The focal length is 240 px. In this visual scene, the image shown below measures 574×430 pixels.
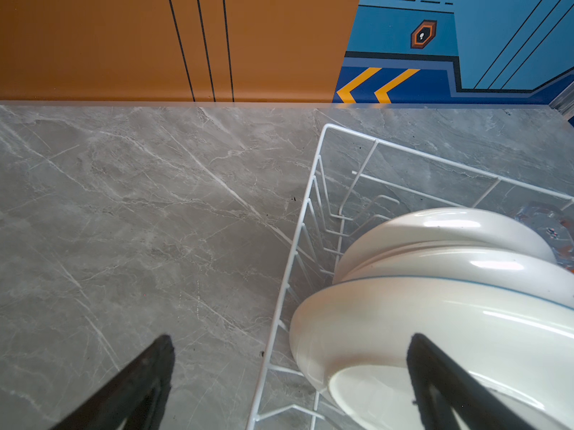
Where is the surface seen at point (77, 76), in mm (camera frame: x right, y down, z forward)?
(-346, -214, 403)

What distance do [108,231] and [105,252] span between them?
26 millimetres

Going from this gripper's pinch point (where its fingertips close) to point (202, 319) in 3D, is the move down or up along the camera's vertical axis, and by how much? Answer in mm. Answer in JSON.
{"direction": "down", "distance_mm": 58}

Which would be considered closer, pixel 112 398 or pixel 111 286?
pixel 112 398

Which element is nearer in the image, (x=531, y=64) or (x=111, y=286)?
(x=111, y=286)

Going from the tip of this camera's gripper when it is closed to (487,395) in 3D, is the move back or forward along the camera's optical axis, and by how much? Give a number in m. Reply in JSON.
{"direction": "back", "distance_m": 0.030}

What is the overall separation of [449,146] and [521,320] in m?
0.436

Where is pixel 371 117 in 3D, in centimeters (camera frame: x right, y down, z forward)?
(16.6, -17.9, 46.5)

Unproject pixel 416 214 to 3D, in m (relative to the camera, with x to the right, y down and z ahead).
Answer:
(0.090, -0.001, 0.164)

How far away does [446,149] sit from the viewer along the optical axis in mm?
444

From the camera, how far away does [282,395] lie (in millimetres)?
246

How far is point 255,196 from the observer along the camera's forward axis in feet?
1.163

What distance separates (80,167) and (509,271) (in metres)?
0.478

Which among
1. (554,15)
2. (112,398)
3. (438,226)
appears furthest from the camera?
(554,15)

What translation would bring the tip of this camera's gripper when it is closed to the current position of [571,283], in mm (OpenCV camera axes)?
(156, -14, 35)

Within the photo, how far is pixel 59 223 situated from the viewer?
308 mm

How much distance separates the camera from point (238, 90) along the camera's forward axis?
45.9cm

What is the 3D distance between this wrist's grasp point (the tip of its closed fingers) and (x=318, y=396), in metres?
0.197

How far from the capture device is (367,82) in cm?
47.9

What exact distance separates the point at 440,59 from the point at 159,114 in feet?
1.741

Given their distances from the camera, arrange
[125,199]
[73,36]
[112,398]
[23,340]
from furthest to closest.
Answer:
[73,36] → [125,199] → [23,340] → [112,398]

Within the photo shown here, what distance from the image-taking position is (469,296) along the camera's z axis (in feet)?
0.371

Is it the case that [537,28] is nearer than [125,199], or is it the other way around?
[125,199]

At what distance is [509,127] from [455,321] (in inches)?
23.20

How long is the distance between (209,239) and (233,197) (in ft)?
0.222

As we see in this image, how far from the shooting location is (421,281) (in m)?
0.124

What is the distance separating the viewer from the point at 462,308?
4.48 inches
